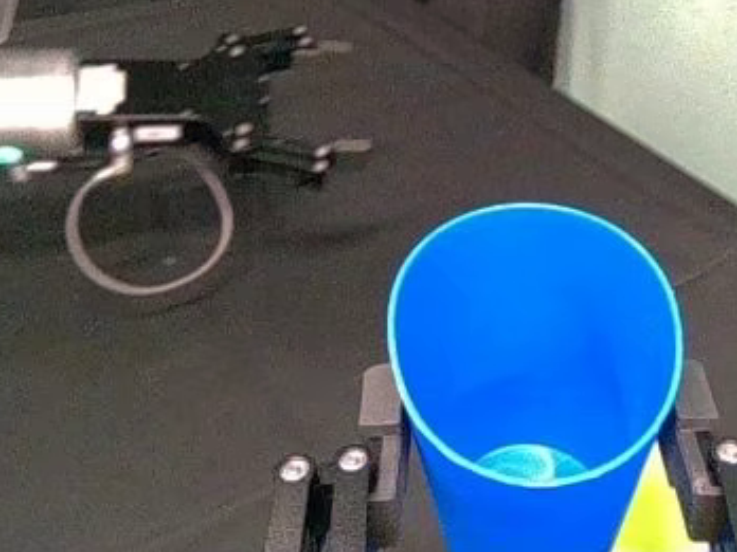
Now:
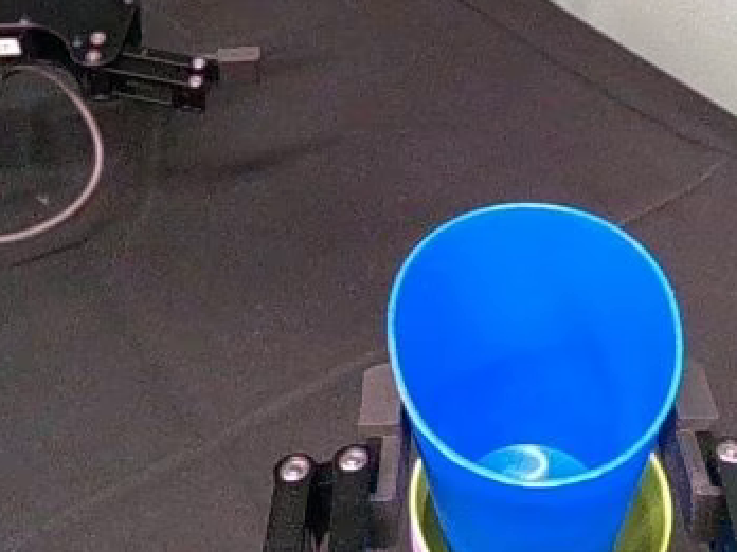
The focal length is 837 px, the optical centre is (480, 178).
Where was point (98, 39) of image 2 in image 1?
[244, 130]
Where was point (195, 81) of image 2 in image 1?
[319, 167]
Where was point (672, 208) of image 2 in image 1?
[695, 284]
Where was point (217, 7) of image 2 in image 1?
[294, 100]
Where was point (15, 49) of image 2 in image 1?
[174, 136]
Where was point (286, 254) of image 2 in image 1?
[377, 312]
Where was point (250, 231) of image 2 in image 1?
[345, 292]
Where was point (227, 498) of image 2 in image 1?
hidden
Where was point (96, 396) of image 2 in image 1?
[233, 421]
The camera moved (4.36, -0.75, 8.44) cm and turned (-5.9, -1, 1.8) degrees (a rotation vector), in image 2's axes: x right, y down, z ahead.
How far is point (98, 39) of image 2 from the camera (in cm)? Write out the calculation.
In image 1: (244, 130)
Lens distortion: small
Corrected for the turn = (244, 130) rotated by (5.9, 1, -1.8) degrees = (254, 50)
Parallax in x = 254 − 98 = 156 px
Pixels from centre = 254 − 480 = -226 px
Depth = (focal length × move right − pixels from centre × move ahead) / parallax = (837 × 4.36 − (-226) × 8.44) / 156 = (3649.32 − (-1907.44)) / 156 = 5556.76 / 156 = 35.6 cm
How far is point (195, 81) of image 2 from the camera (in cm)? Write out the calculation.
In image 1: (319, 167)
Lens distortion: small
Corrected for the turn = (319, 167) rotated by (5.9, 1, -1.8) degrees = (332, 85)
Parallax in x = 332 − 195 = 137 px
Pixels from centre = 332 − 480 = -148 px
Depth = (focal length × move right − pixels from centre × move ahead) / parallax = (837 × 4.36 − (-148) × 8.44) / 137 = (3649.32 − (-1249.12)) / 137 = 4898.44 / 137 = 35.8 cm
